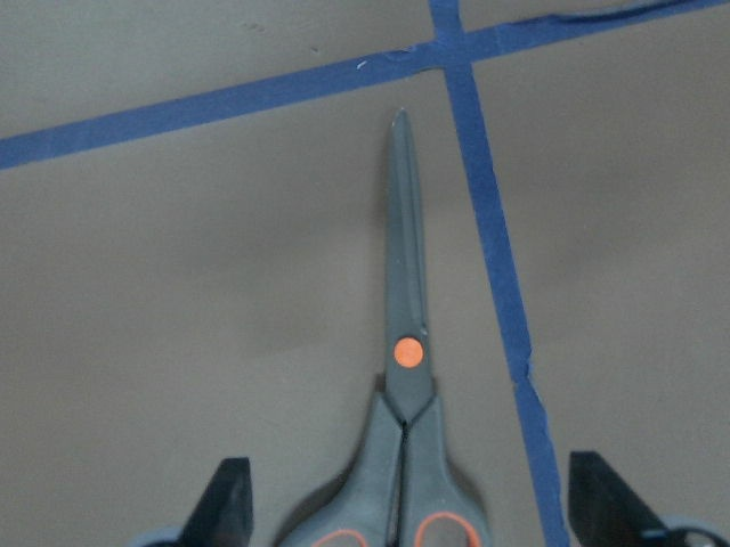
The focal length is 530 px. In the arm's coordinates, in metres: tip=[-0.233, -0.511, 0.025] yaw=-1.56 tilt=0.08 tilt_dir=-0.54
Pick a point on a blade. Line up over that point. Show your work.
Blade: at (408, 384)
Spot straight below the gripper: (398, 437)
Error right in the picture ~ 0.003 m
Error up in the picture ~ 0.019 m
Picture right, in the arm's axes = (cos(yaw), sin(yaw)) = (cos(-1.56), sin(-1.56)) = (0.011, -1.000)
Picture up, in the arm's axes = (-sin(yaw), cos(yaw)) = (1.000, 0.011)
Move = error right * picture right + error up * picture up = 0.003 * (0.011, -1.000) + 0.019 * (1.000, 0.011) = (0.019, -0.003) m
Goal = tip + move = (-0.233, -0.511) + (0.019, -0.003) = (-0.214, -0.514) m
Distance to move = sqrt(0.019**2 + (-0.003)**2) = 0.019 m
Lined up to begin with (within 0.02 m)? 0.019 < 0.02, so yes
